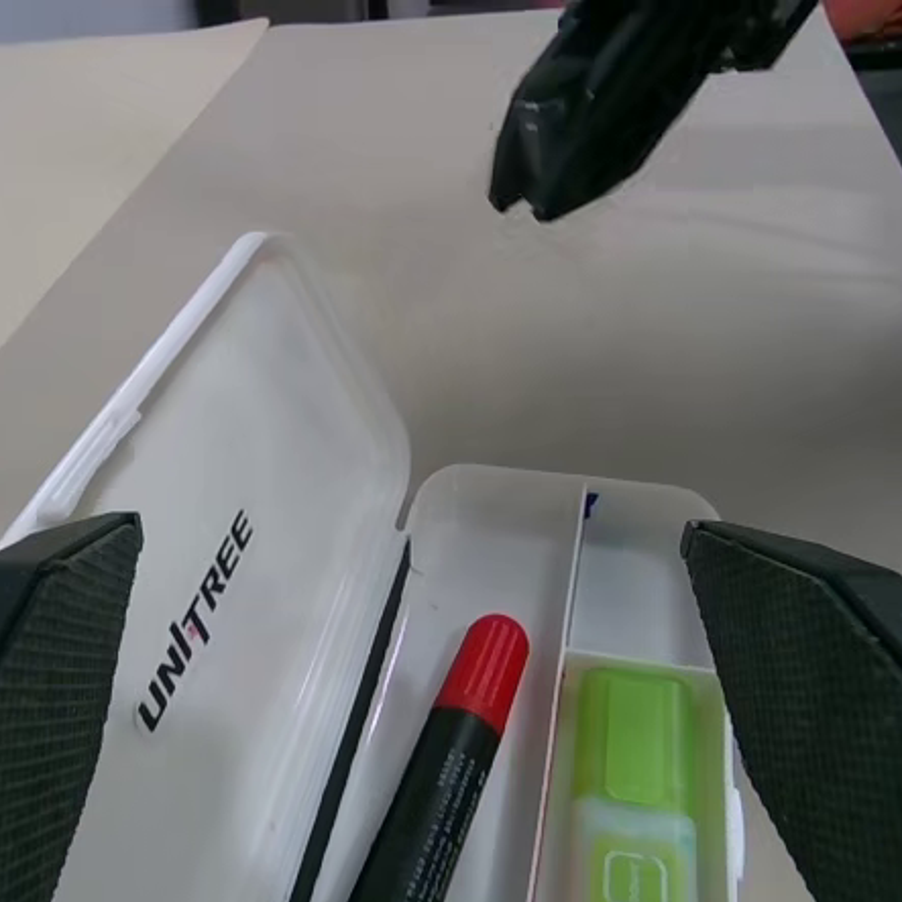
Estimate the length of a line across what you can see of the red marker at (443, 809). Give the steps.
True size: about 1.6 cm
Edges: (398, 790), (469, 821)
Size in the image = sqrt((469 - 398)^2 + (821 - 790)^2) = 77 px
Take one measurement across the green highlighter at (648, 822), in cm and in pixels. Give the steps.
True size: about 2.4 cm
Edges: (575, 822), (693, 822)
Size in the image = 693 - 575 = 118 px
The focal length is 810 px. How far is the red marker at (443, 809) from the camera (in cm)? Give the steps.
Depth = focal length * true size / size in the image = 810 * 1.6 / 77 = 16.8 cm
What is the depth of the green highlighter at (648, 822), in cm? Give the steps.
Depth = focal length * true size / size in the image = 810 * 2.4 / 118 = 16.5 cm
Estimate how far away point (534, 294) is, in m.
0.326
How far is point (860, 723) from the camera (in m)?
0.068
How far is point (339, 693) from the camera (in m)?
0.204
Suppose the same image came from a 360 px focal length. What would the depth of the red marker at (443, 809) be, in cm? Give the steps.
Depth = focal length * true size / size in the image = 360 * 1.6 / 77 = 7.5 cm
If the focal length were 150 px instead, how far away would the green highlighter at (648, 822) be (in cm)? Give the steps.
Depth = focal length * true size / size in the image = 150 * 2.4 / 118 = 3.1 cm
